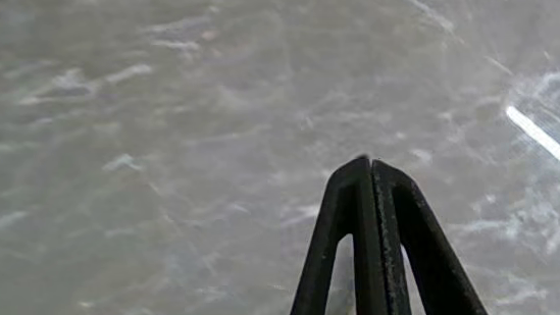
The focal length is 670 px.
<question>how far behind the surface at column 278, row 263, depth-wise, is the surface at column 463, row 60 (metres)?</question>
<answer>~0.098 m</answer>
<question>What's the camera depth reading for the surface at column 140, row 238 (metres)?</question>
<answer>~0.302 m</answer>
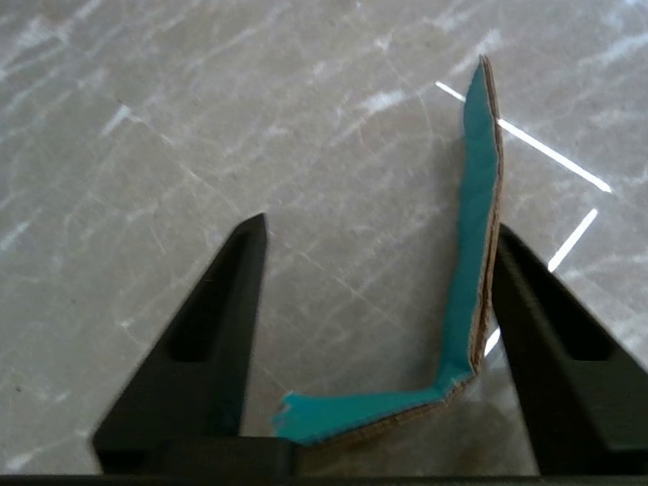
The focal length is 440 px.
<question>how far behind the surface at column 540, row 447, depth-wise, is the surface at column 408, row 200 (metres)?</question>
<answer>~0.056 m</answer>
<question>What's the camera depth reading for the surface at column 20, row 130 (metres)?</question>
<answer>~0.175 m</answer>
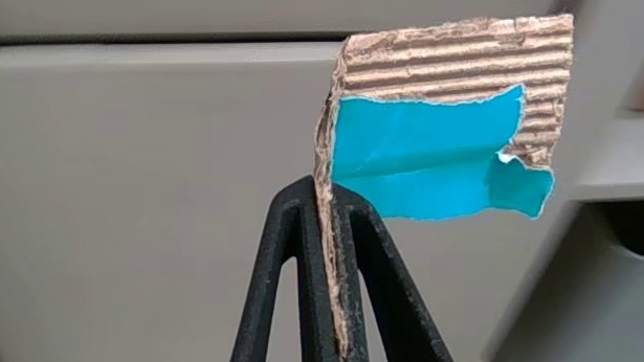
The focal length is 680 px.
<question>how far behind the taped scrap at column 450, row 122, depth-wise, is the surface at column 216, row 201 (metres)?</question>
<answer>~0.276 m</answer>
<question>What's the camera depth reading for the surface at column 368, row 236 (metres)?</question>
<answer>~0.123 m</answer>
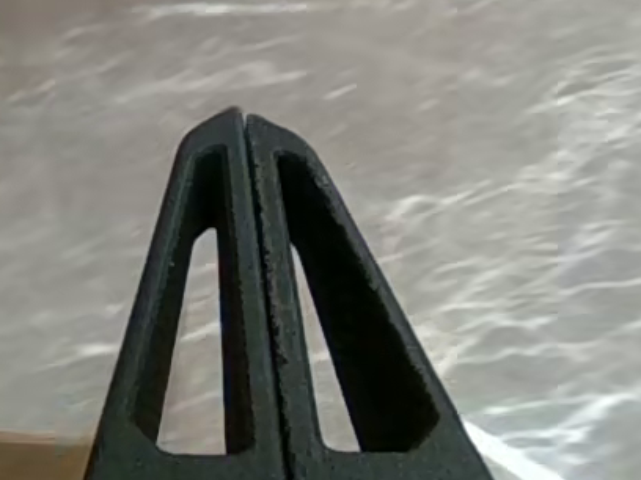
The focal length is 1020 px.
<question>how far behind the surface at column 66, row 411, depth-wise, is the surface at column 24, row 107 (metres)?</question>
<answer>~0.195 m</answer>
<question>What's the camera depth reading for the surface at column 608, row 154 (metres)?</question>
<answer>~0.527 m</answer>
